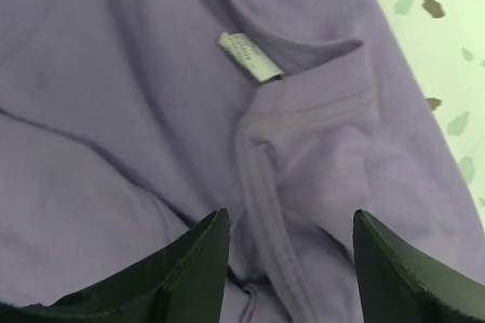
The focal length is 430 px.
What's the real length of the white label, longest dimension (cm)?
3.1 centimeters.
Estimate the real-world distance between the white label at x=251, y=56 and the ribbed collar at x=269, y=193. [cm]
6.5 centimeters.
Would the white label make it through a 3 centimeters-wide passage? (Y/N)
Y.
